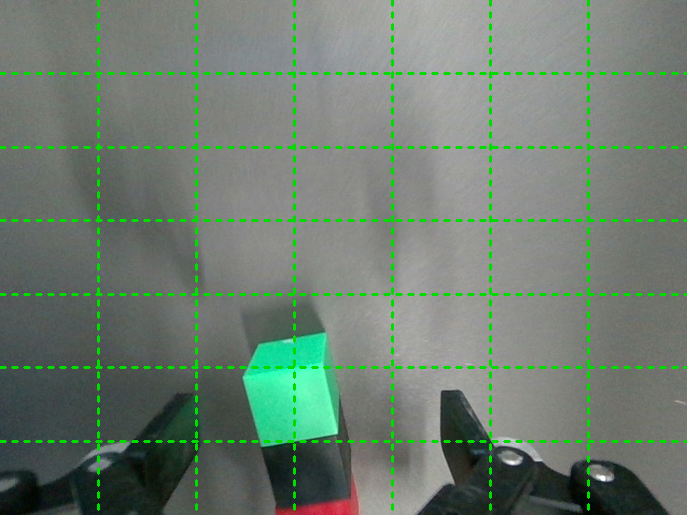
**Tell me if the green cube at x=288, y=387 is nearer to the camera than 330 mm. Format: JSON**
{"result": true}

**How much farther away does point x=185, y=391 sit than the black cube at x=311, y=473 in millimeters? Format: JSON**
{"result_mm": 43}

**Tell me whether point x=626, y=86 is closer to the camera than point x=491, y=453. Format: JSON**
{"result": false}

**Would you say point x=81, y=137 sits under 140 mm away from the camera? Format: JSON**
{"result": false}

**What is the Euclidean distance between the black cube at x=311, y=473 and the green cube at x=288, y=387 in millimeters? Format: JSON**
{"result_mm": 38}

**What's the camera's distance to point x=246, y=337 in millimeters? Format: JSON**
{"result_mm": 204}

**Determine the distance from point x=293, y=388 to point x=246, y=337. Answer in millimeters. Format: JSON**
{"result_mm": 53}

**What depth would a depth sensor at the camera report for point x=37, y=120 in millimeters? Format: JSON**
{"result_mm": 179}

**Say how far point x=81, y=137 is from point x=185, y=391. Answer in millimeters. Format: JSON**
{"result_mm": 129}

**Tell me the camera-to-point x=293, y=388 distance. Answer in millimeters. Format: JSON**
{"result_mm": 161}

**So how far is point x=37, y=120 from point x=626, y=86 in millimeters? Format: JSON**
{"result_mm": 256}

